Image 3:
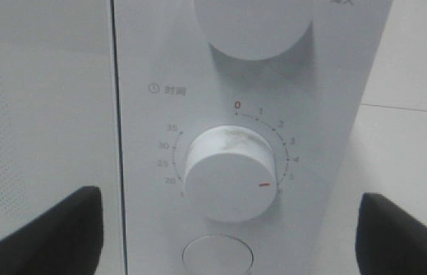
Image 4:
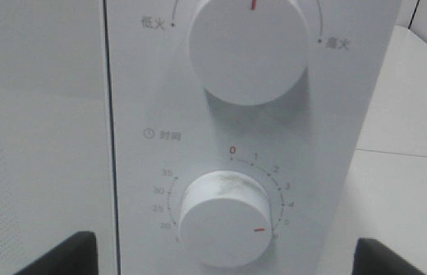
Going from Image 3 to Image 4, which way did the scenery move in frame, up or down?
down
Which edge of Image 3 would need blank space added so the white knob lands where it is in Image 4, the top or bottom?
top
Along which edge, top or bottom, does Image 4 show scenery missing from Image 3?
top
